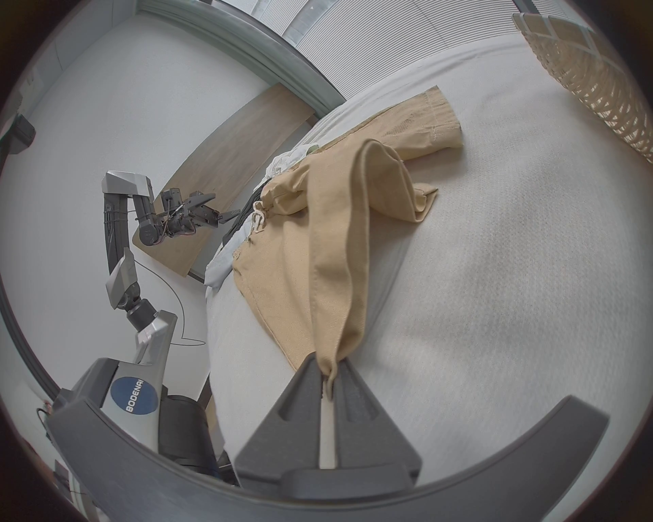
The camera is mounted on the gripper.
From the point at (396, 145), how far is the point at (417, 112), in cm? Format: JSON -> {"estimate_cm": 12.0}
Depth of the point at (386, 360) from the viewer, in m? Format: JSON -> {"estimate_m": 0.077}
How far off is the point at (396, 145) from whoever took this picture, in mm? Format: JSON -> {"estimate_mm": 120}
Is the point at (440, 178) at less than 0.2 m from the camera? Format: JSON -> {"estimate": true}
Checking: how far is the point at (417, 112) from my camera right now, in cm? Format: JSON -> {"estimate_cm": 16.4}
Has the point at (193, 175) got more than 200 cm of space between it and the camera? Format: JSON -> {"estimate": false}
